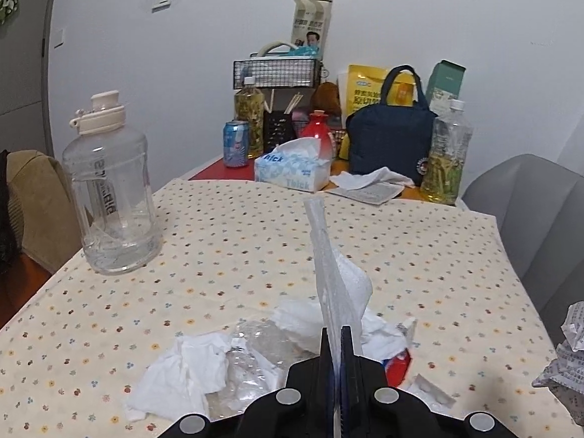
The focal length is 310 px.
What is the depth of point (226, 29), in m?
0.795
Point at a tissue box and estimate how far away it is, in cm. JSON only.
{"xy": [292, 172], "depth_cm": 58.0}
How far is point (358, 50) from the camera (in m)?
0.834
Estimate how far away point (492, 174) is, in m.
0.722
